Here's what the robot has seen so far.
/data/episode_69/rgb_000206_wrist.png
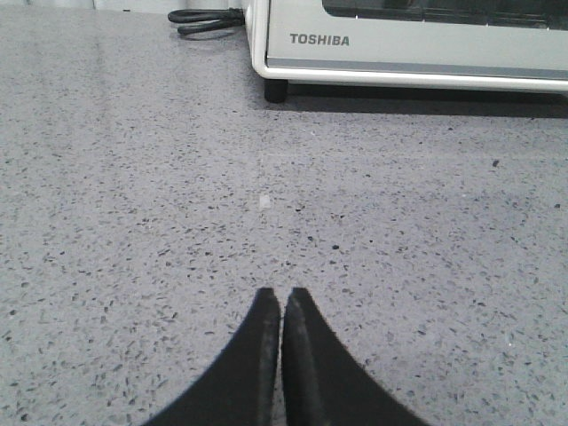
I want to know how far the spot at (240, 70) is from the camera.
0.390m
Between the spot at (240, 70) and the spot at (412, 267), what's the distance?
0.260m
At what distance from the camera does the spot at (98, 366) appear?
0.147m
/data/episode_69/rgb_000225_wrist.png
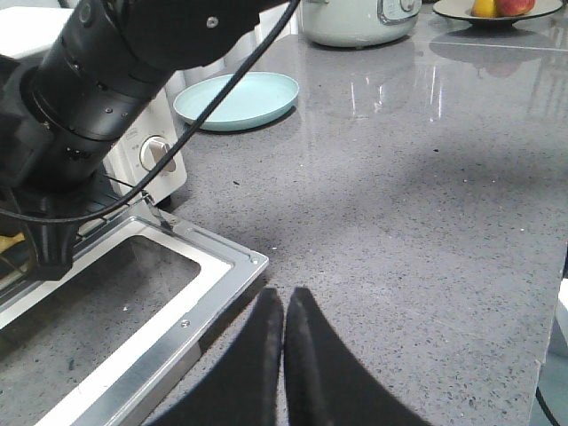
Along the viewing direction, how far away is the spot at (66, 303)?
0.386m
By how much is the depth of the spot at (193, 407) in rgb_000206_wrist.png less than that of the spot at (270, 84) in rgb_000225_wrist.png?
0.681m
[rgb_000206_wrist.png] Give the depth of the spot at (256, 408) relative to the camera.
0.063m
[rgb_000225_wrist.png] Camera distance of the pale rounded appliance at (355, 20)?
0.844m
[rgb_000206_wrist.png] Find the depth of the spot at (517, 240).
0.214m
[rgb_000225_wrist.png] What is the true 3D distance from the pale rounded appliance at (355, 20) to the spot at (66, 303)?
0.707m
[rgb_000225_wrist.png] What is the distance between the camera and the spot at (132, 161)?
0.411m
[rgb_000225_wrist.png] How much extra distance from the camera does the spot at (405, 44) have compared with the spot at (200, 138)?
0.233m
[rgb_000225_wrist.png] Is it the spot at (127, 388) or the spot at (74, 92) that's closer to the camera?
The spot at (74, 92)
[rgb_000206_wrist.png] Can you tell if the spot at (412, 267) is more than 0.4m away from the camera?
No
